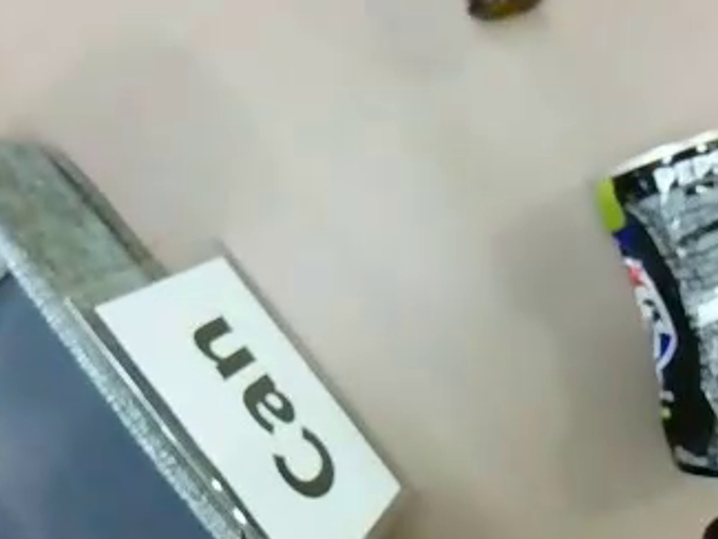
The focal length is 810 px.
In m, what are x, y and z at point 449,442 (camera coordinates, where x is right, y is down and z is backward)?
(0.033, 0.063, -0.287)

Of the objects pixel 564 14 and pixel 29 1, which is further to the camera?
pixel 29 1

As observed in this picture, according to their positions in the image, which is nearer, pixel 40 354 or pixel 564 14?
pixel 564 14

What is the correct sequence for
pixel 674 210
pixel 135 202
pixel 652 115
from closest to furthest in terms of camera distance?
pixel 674 210 → pixel 652 115 → pixel 135 202

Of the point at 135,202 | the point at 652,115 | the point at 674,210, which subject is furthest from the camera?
the point at 135,202

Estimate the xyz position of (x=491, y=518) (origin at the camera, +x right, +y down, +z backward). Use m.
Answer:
(0.050, 0.092, -0.287)

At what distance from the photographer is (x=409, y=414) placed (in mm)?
289

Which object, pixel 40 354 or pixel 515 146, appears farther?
pixel 40 354

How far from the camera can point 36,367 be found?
30.5cm

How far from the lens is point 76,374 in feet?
0.99

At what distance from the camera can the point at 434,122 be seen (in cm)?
28.1

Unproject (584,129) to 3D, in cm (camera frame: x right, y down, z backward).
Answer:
(7.9, -5.0, -27.4)

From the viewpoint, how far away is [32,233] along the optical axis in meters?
0.23

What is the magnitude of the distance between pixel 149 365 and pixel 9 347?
11.0cm

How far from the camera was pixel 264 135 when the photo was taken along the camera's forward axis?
0.950ft

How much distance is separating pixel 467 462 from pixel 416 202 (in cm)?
9.6

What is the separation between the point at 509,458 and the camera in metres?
0.28

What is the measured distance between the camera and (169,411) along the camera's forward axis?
8.85 inches

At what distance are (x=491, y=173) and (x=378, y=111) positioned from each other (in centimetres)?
4.5

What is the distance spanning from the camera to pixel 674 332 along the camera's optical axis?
24.9 centimetres

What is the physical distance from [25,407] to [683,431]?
0.825 feet

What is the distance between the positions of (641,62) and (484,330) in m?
0.11

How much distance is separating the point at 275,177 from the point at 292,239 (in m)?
0.02
